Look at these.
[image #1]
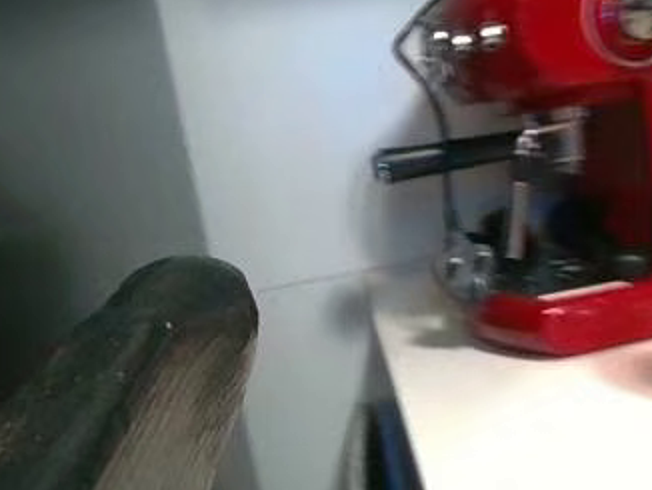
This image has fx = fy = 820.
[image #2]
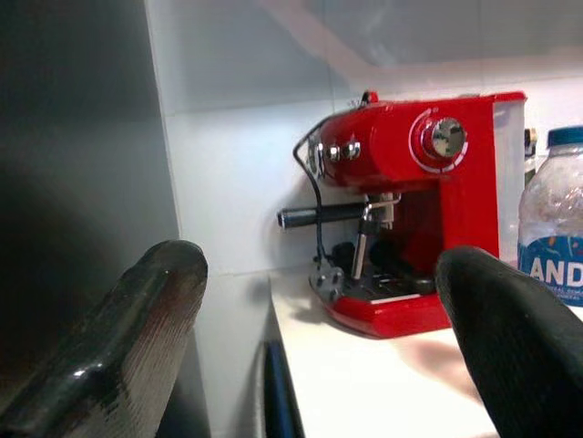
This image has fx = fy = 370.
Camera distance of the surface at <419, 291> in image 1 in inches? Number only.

29.9

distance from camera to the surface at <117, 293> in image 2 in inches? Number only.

2.7

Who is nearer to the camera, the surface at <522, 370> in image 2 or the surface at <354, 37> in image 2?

surface at <522, 370> in image 2

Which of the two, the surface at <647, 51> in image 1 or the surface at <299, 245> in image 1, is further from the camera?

surface at <299, 245> in image 1

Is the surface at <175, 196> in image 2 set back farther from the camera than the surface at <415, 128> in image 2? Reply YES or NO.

YES

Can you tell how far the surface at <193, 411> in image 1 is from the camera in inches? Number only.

3.4

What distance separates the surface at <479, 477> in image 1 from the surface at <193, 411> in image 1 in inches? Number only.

13.5

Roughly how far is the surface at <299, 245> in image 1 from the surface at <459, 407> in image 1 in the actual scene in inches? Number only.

11.4

